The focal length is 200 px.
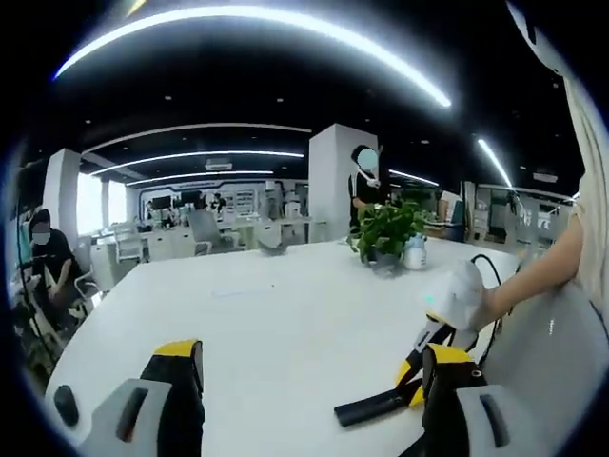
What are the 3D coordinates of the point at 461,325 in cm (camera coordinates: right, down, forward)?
(16.0, 8.8, 16.4)

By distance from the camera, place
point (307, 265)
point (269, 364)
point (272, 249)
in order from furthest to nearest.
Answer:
point (272, 249) → point (307, 265) → point (269, 364)

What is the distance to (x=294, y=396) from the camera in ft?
0.772

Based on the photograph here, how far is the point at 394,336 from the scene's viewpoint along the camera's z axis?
37.0 cm

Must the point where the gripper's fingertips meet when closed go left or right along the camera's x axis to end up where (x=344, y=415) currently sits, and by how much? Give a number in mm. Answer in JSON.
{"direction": "right", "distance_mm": 40}

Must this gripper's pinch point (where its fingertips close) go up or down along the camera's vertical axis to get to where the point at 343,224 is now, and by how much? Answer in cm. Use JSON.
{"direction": "up", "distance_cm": 35.1}

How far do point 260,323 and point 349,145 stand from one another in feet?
9.481

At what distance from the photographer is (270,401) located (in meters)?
0.223

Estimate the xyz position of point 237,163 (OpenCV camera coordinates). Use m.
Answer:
(-1.901, -2.008, 4.408)

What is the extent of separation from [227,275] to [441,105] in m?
3.393

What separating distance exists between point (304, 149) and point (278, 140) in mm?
656

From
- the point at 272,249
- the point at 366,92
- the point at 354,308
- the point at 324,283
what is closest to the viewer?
the point at 354,308

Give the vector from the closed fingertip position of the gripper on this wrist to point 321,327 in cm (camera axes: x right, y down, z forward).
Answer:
(1.7, 13.4, 30.1)

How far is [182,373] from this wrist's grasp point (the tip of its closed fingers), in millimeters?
85

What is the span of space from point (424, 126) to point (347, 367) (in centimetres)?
379.9

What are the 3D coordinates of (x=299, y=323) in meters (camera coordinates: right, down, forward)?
(-0.035, 0.181, 0.440)

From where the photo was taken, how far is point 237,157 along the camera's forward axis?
4.366 meters

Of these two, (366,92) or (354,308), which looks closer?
(354,308)

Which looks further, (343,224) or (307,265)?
(343,224)

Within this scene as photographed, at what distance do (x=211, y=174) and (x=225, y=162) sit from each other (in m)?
0.455

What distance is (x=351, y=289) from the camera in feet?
2.012

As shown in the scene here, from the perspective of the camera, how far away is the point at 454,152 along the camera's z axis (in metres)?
3.015

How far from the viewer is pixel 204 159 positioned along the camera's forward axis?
4.127 metres

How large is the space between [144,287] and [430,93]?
11.408 feet

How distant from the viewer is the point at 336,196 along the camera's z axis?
2.774 m

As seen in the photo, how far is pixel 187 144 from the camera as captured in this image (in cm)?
329.9
